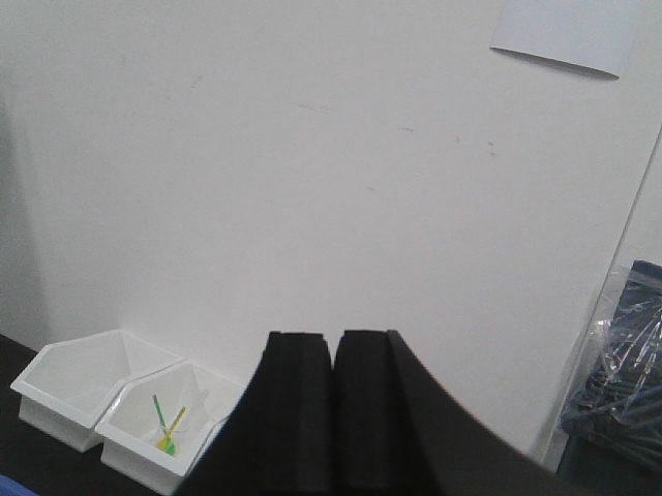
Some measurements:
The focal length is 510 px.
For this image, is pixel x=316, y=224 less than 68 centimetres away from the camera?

no

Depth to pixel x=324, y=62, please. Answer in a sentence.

The distance between the lens and pixel x=324, y=62 is 94.9 centimetres.

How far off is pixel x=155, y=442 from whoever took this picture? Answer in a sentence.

Pixel x=155, y=442 is at a depth of 86.2 centimetres.

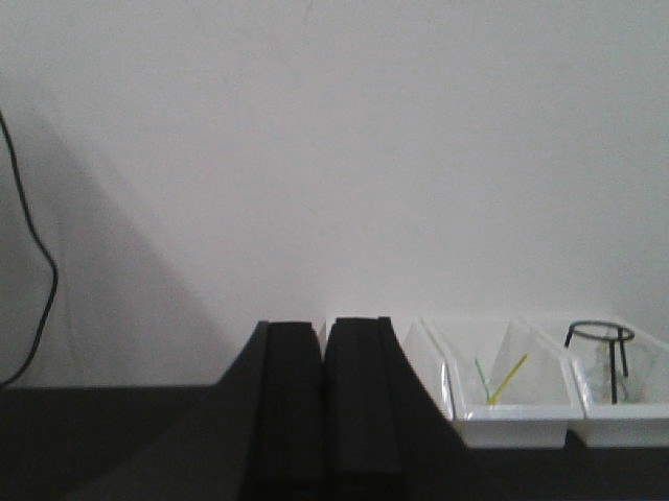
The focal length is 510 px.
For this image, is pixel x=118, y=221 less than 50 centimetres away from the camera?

no

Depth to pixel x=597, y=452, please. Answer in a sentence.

The distance between the lens and pixel x=597, y=452 is 67.7 centimetres.

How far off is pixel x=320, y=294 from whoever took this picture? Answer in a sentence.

Pixel x=320, y=294 is at a depth of 87.5 centimetres.

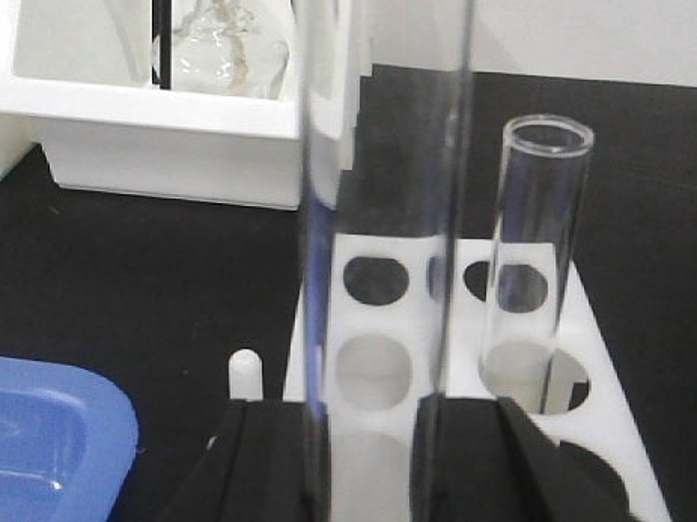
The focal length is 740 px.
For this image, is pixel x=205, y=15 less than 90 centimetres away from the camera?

yes

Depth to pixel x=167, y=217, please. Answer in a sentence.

The distance between the lens and pixel x=167, y=217 is 40.5 centimetres.

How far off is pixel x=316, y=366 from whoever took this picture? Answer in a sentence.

Pixel x=316, y=366 is at a depth of 10.2 centimetres.

